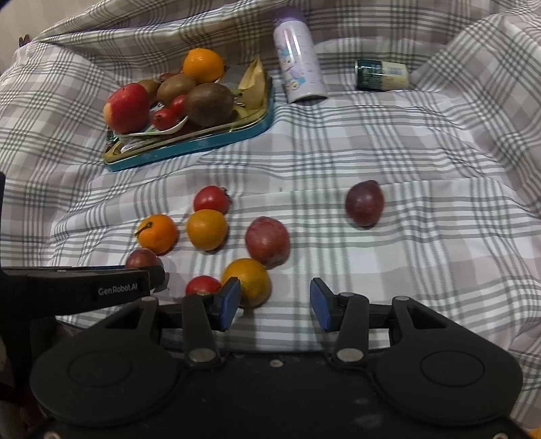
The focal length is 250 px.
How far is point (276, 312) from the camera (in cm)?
19.9
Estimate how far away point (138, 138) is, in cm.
32.9
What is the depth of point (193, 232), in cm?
22.7
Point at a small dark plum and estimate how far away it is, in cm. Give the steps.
Location: (364, 202)
Edges: (359, 182), (370, 227)
Size in the image = √((370 − 359)² + (227 − 182)²) = 46 px
Physical size ≈ 4.3 cm
Distance from the camera = focal length × physical size ÷ size in the image = 250 × 4.3 ÷ 46 = 23.4 cm
